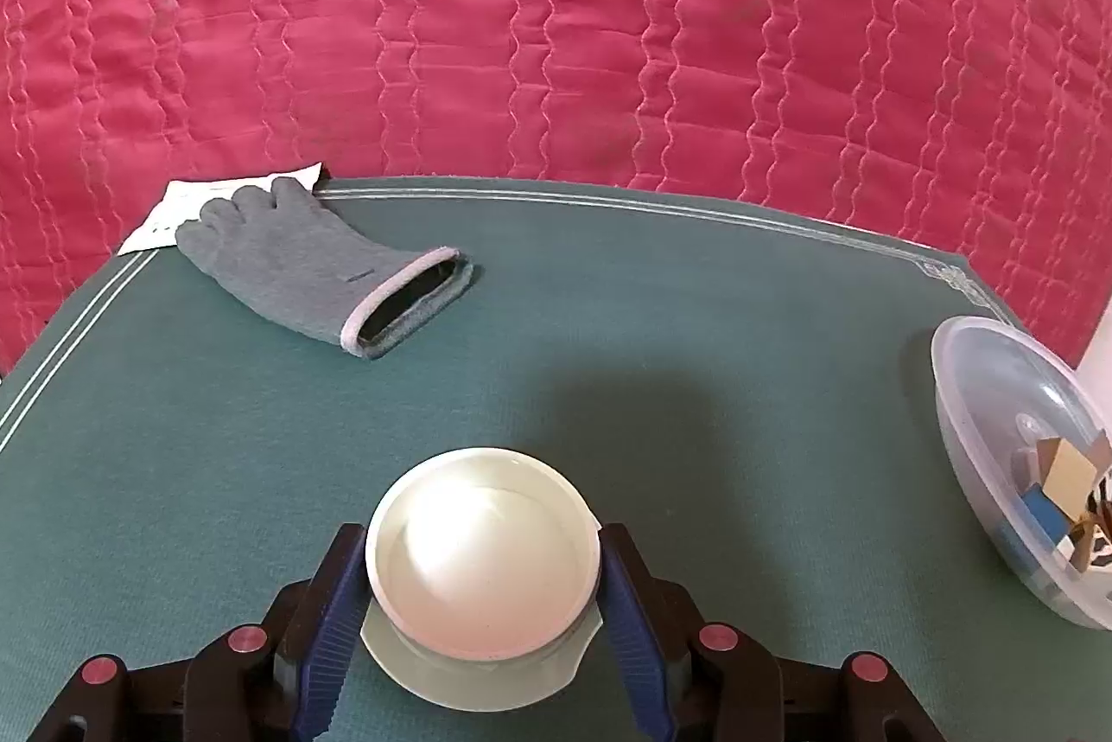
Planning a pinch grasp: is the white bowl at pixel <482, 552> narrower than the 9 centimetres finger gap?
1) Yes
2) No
1

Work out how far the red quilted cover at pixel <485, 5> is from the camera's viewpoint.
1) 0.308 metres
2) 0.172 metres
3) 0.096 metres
1

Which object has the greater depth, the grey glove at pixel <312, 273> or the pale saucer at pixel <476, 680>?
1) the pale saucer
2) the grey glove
2

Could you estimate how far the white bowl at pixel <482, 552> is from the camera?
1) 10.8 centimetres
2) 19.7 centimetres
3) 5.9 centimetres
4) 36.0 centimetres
1

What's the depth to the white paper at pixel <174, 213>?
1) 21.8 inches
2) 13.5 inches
2

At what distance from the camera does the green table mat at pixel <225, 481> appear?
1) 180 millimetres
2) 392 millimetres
1

